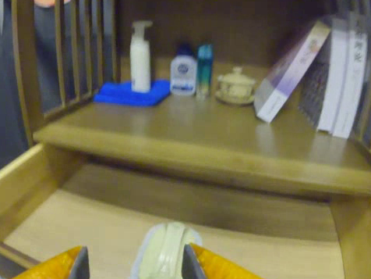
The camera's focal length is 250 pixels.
What's the distance from my viewpoint to the spot at pixel <340, 63>? [mm] A rough figure will do. Answer: 361 millimeters
Which is at a greater distance from the camera, the spot at pixel <49, 174> or the lidded ceramic jar @ <235, 86>? Answer: the lidded ceramic jar @ <235, 86>
How far from the camera would you say the white pump bottle @ <139, 56> is? [mm] A rough figure will do. Answer: 521 millimeters
closest to cam between the spot at pixel <270, 110> and the white oval dish @ <163, 261>? Answer: the white oval dish @ <163, 261>
What is the distance between the white pump bottle @ <139, 56> and the white oval dish @ <163, 261>, measured point to point? [mm] A rough figure will do. Answer: 463 millimeters
Using depth, how far is the spot at pixel <340, 63> from the lidded ceramic jar @ <235, 86>? [mm] A rough figure will do. Answer: 230 millimeters
What's the difference between how far the spot at pixel <237, 5> is and how far the spot at pixel <241, 140> is from the camera? [mm] A rough figure will do. Answer: 125 millimeters
Estimate the depth separation of the blue cloth @ <131, 98> relative to the spot at pixel <295, 170>. [mm] A rough figure will do. Answer: 207 millimeters
